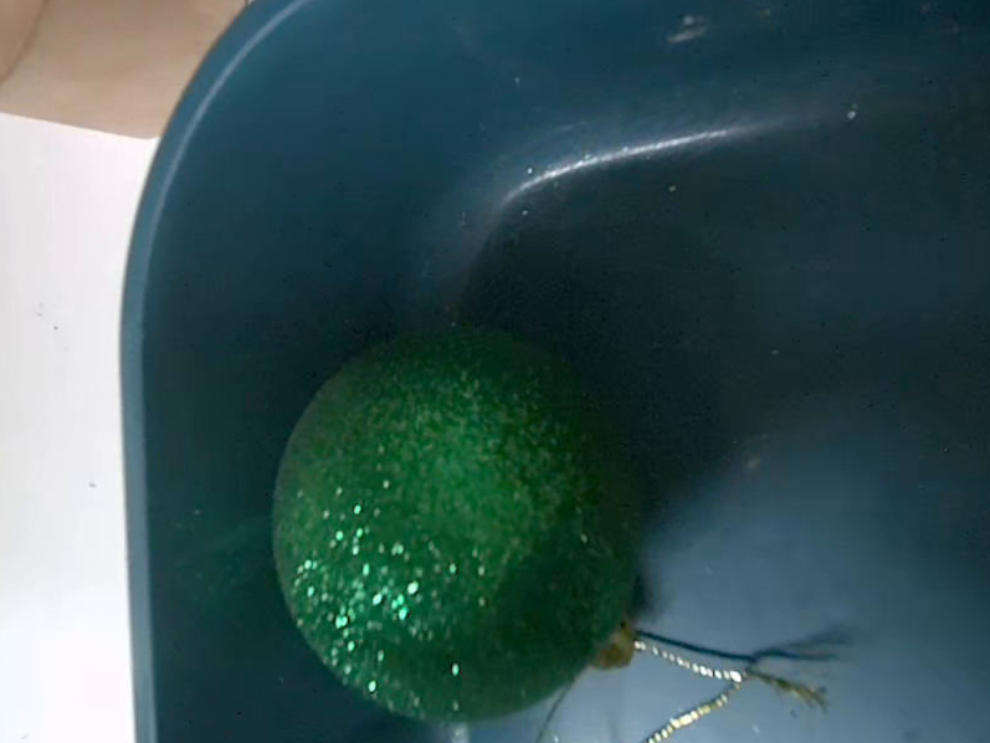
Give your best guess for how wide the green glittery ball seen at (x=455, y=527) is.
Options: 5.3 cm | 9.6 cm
5.3 cm
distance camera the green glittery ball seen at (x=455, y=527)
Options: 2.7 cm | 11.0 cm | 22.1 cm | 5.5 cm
11.0 cm
